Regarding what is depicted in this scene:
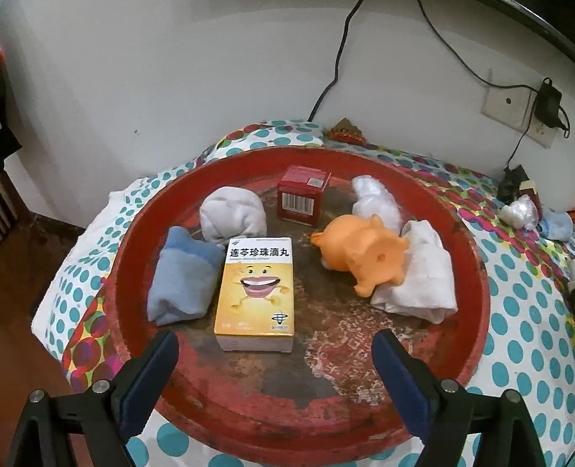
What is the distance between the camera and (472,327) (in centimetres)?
15.1

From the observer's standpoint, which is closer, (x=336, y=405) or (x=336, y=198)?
(x=336, y=405)

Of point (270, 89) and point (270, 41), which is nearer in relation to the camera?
point (270, 41)

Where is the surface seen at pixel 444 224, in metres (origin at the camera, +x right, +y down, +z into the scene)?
(0.165, -0.013, 0.237)

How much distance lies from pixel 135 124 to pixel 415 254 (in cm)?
67.1

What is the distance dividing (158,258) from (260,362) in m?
0.148

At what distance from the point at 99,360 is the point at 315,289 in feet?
0.642

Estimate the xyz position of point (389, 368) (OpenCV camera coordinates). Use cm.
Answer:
(4.0, 5.1, 8.4)

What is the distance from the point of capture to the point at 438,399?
5.7 cm

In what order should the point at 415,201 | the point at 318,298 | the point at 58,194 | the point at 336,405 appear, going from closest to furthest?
the point at 336,405 → the point at 318,298 → the point at 415,201 → the point at 58,194

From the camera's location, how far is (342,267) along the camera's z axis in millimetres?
199

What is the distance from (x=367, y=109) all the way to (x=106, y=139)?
702 mm

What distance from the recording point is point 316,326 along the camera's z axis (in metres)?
0.187

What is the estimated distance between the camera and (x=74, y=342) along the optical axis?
0.161m

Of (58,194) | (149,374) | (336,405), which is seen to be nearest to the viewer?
(149,374)

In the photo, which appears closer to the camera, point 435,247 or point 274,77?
point 435,247

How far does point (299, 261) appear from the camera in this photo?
233 mm

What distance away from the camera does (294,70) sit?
0.381 m

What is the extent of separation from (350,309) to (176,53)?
538mm

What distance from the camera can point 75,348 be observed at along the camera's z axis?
157 mm

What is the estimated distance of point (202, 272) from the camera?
184 mm

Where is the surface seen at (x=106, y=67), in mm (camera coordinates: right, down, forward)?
(-434, -431, 427)

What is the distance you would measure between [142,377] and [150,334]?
129 mm
